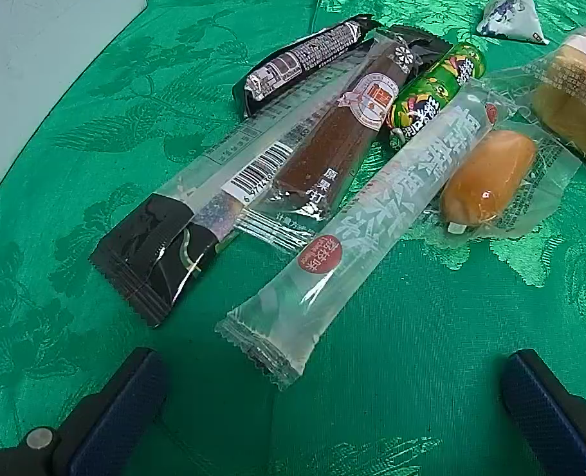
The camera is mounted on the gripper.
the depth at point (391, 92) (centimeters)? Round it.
Close to 15 cm.
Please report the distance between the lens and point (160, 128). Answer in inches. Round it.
That's 7 in.
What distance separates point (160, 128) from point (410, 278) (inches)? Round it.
Around 6 in.
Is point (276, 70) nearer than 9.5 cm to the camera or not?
No
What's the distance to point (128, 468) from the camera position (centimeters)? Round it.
10 cm from the camera.
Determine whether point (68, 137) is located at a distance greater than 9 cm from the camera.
Yes
